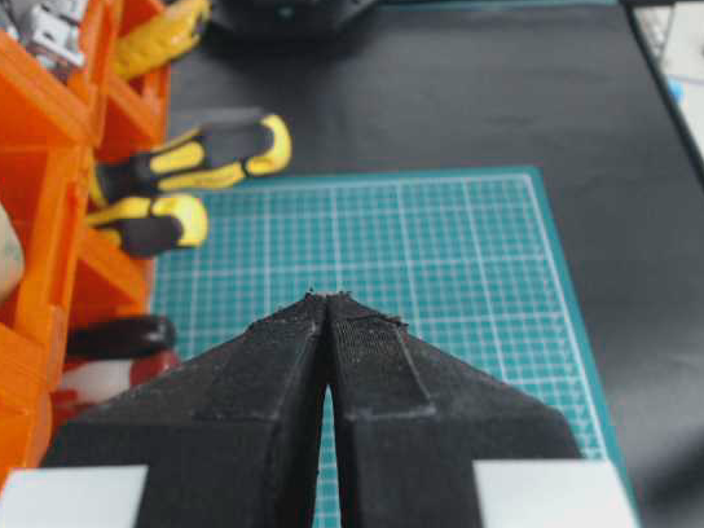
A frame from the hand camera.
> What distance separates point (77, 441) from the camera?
76 mm
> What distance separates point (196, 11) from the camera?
472 mm
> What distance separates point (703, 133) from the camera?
1768 mm
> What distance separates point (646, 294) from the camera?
566 mm
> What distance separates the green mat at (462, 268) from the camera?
577 mm
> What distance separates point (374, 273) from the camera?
574 mm
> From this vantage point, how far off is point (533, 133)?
664 mm
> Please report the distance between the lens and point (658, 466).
488 mm
